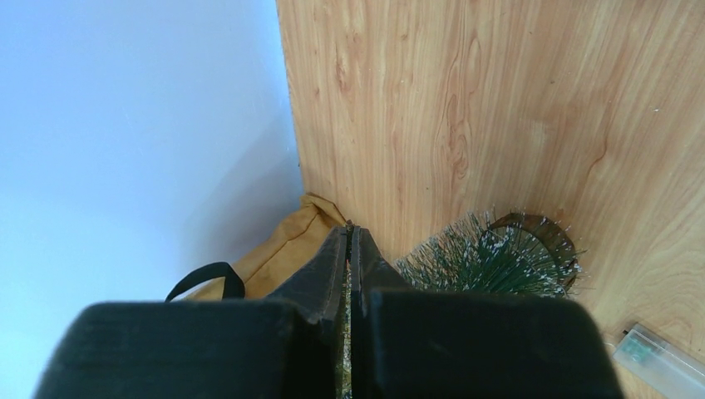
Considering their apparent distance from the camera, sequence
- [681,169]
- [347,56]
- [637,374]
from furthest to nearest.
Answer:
1. [347,56]
2. [637,374]
3. [681,169]

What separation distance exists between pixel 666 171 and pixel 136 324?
0.925 ft

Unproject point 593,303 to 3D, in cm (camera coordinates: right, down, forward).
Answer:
(19.9, 8.7, 28.8)

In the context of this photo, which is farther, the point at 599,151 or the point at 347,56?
the point at 347,56

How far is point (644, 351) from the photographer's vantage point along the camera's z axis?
0.831 ft

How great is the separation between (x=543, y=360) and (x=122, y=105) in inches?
22.27

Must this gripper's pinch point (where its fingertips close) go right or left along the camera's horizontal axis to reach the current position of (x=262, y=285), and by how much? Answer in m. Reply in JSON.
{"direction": "left", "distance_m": 0.120}

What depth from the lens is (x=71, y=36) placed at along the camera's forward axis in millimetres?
415

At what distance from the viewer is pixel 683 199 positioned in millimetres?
214

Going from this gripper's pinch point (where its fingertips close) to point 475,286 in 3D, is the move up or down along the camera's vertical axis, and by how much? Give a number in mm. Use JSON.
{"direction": "down", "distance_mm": 36}

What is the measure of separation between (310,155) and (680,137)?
47.9cm

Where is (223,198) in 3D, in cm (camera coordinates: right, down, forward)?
(-22.2, 0.1, 62.9)

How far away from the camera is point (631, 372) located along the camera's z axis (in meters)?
0.285

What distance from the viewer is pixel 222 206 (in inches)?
25.08

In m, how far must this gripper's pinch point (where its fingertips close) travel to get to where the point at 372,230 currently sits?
0.390

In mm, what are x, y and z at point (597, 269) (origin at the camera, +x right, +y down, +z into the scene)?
(193, 56, 274)

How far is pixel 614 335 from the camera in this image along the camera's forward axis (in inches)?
11.16

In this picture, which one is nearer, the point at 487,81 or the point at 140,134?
the point at 487,81

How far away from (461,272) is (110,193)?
1.682 ft

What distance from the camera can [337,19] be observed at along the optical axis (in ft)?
1.352

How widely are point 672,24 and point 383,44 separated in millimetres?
234

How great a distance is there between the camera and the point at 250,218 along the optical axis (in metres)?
0.684

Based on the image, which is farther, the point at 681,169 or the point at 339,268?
the point at 681,169

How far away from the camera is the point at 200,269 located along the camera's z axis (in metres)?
0.542

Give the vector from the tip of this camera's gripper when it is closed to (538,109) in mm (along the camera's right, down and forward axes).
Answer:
(147, -84, 115)

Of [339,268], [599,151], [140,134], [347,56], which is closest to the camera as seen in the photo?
[339,268]

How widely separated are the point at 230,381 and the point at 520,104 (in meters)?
0.296
